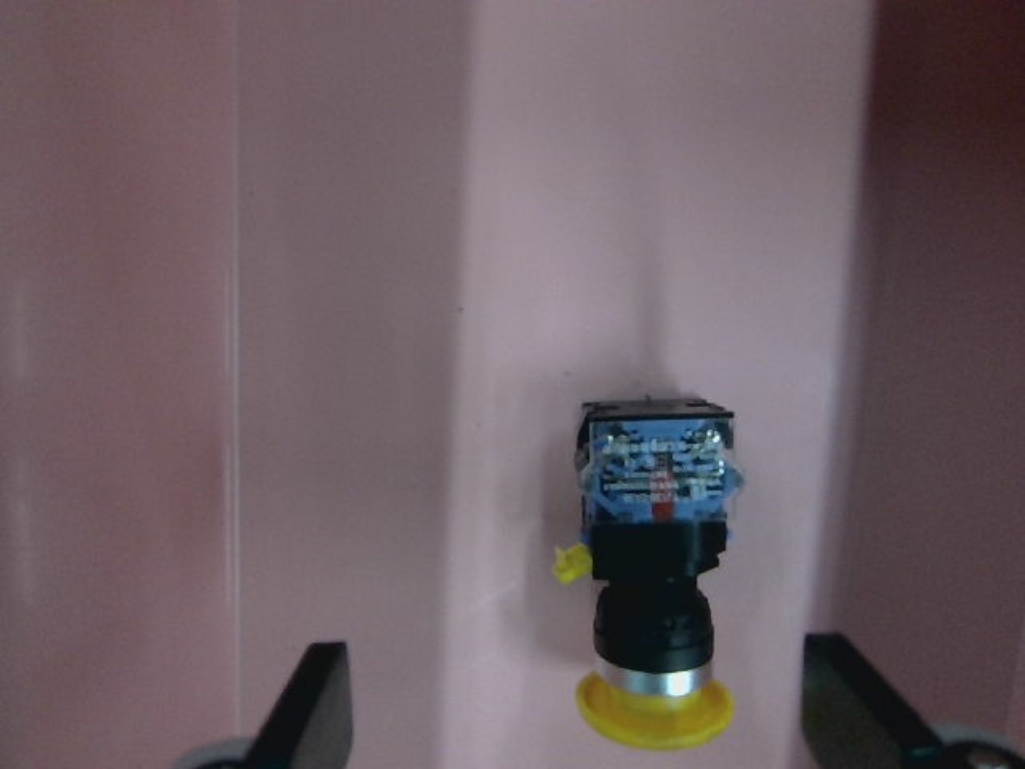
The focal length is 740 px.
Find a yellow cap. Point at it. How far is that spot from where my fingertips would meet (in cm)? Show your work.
Where the fingertips would meet: pixel (571, 655), depth ≈ 16.0 cm
Yellow cap: pixel (649, 721), depth ≈ 17.4 cm
Ahead = object depth − fingertip depth = 17.4 − 16.0 = 1.4 cm
Right of the fingertips ≈ 1.9 cm
Down from the fingertips ≈ 2.0 cm
Straight-line distance = √(ahead² + right² + down²) = √(1.4² + 1.9² + 2.0²) = 3.1 cm
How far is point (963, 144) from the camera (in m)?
0.185
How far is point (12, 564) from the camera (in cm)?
12.6
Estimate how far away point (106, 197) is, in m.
0.144
